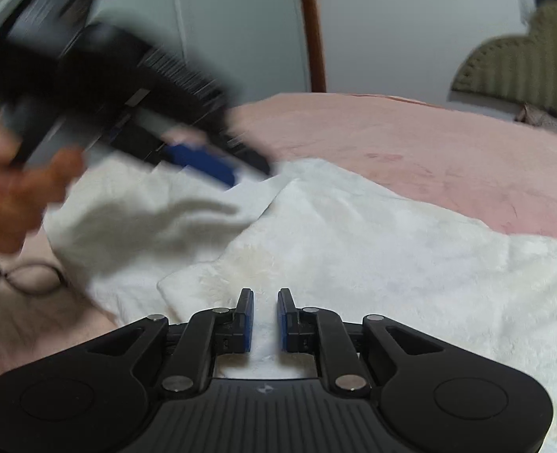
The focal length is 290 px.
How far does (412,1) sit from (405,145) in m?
1.200

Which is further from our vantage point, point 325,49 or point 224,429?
point 325,49

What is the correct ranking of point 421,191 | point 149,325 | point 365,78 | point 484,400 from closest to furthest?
1. point 484,400
2. point 149,325
3. point 421,191
4. point 365,78

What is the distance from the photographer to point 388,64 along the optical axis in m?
1.236

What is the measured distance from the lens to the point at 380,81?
4.324ft

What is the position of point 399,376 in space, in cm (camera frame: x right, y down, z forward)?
(2.8, 3.4, 5.8)

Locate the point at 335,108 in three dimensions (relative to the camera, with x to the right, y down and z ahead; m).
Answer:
(0.118, -0.239, 0.559)

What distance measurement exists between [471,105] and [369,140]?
43.19 inches

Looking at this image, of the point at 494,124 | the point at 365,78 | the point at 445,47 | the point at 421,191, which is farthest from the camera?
the point at 365,78

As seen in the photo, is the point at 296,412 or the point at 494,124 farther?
the point at 494,124

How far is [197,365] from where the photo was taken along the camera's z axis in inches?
2.48

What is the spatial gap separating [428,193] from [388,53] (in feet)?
4.294

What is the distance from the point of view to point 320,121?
48.8 centimetres

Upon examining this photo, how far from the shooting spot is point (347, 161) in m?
0.342

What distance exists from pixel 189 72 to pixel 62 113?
70 mm

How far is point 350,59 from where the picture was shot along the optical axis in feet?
4.429

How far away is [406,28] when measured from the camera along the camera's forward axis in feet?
3.519

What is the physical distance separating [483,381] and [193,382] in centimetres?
6.7

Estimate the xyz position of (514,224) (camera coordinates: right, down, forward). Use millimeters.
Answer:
(218, -2, 209)

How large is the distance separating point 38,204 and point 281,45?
1.463 m

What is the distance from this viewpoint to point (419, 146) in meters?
0.370

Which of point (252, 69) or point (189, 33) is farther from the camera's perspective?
point (252, 69)

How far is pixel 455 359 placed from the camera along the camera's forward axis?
2.36 inches
